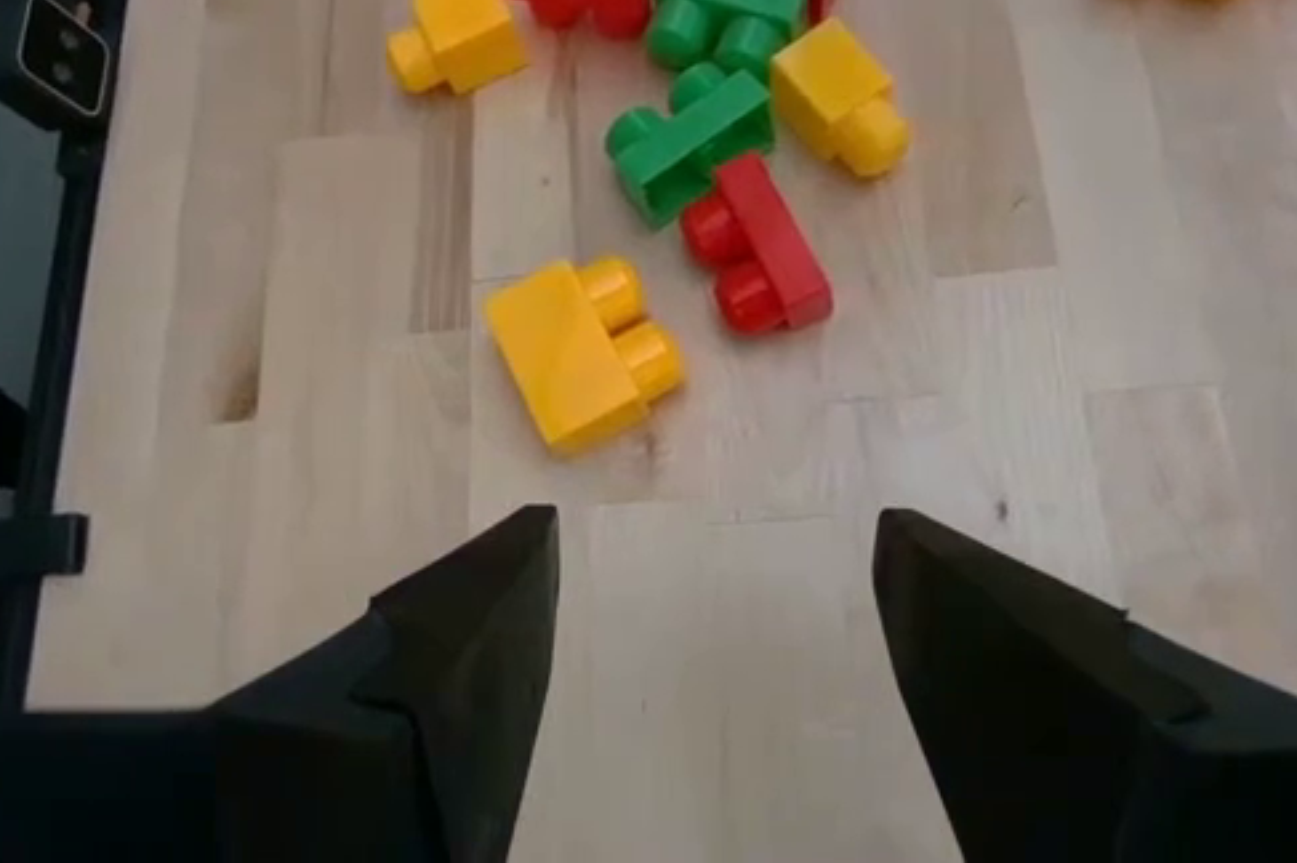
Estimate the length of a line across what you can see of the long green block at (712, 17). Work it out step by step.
Physical span ~ 5.9 cm
Edges: (656, 2), (792, 39)
Span in the image = sqrt((792 - 656)**2 + (39 - 2)**2) = 141 px
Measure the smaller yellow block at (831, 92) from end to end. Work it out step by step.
Physical span ~ 6.1 cm
Edges: (790, 45), (894, 163)
Span in the image = sqrt((894 - 790)**2 + (163 - 45)**2) = 157 px
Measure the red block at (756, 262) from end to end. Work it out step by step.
Physical span ~ 6.3 cm
Edges: (714, 178), (788, 325)
Span in the image = sqrt((788 - 714)**2 + (325 - 178)**2) = 165 px
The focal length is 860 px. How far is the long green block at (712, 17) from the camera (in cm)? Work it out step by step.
Depth = focal length * physical span / span in the image = 860 * 5.9 / 141 = 36.0 cm
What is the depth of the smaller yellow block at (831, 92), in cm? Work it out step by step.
Depth = focal length * physical span / span in the image = 860 * 6.1 / 157 = 33.4 cm
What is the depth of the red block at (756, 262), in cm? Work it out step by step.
Depth = focal length * physical span / span in the image = 860 * 6.3 / 165 = 32.8 cm
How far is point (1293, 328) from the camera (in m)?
0.311
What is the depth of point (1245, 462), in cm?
30.2
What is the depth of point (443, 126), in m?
0.387
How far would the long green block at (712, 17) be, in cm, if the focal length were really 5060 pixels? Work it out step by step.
Depth = focal length * physical span / span in the image = 5060 * 5.9 / 141 = 211.7 cm
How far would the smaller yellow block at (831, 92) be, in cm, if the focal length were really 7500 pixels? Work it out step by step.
Depth = focal length * physical span / span in the image = 7500 * 6.1 / 157 = 291.4 cm
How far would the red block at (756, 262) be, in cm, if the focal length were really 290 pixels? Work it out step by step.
Depth = focal length * physical span / span in the image = 290 * 6.3 / 165 = 11.1 cm
